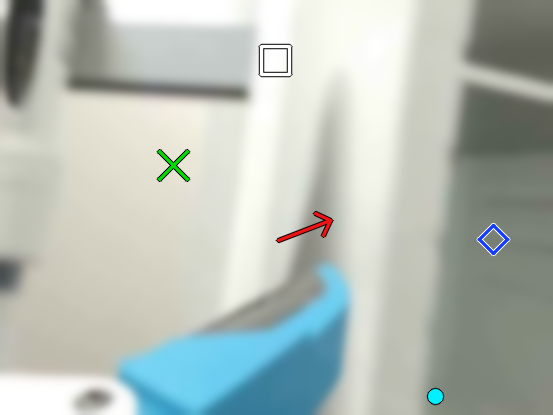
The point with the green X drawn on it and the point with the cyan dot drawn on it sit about 0.721 metres from each other.
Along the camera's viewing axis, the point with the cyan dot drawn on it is 0.555 metres out.
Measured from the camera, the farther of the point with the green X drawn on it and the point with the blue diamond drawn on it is the point with the green X drawn on it.
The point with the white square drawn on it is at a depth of 0.272 metres.
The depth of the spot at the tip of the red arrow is 0.296 metres.
